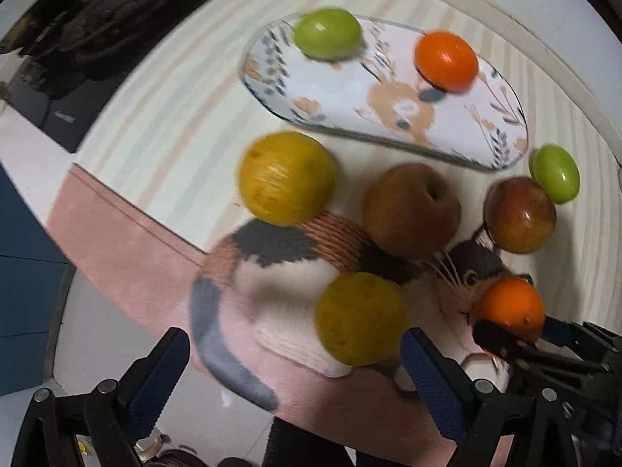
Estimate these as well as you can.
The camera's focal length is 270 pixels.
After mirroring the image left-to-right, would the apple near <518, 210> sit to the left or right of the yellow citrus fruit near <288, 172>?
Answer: left
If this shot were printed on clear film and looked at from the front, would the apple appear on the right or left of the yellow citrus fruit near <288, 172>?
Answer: right
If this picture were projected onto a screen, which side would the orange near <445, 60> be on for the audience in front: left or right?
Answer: right
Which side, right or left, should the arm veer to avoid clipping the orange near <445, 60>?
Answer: left
